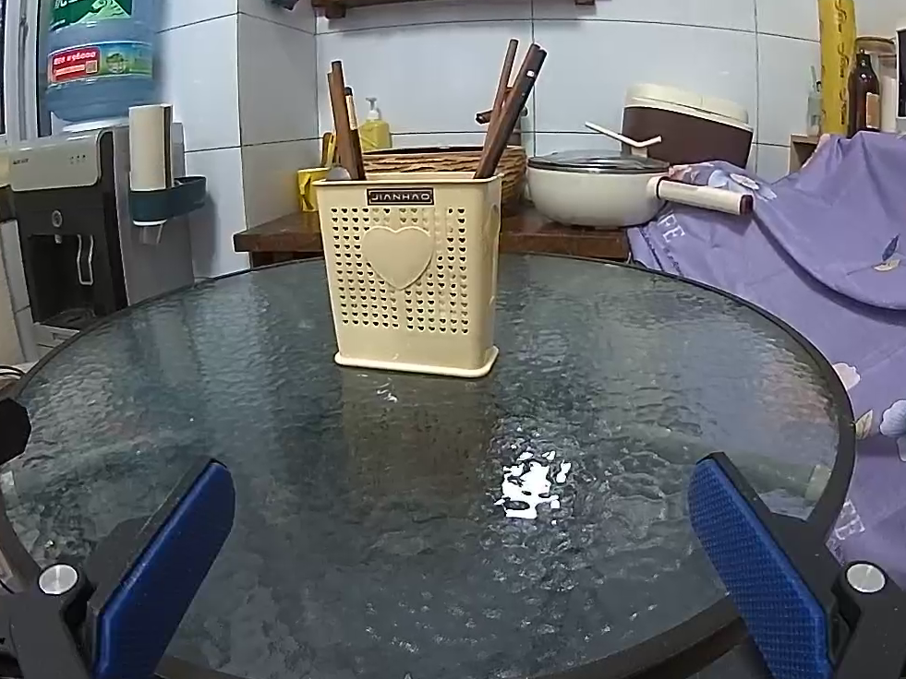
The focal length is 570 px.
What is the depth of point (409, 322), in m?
0.45
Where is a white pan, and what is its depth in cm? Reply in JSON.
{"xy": [575, 187], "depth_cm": 99.5}
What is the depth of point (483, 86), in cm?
139.2
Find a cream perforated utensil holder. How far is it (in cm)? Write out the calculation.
Location: (411, 245)
Endpoints: (402, 370), (407, 173)
Apparent size = √((407 − 402)² + (370 − 173)²) = 197 px
Actual size ≈ 15.9 cm
Depth = focal length × actual size ÷ apparent size = 570 × 15.9 ÷ 197 = 46.0 cm
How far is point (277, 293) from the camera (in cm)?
68.9
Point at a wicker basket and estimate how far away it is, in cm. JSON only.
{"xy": [391, 158], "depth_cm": 106.8}
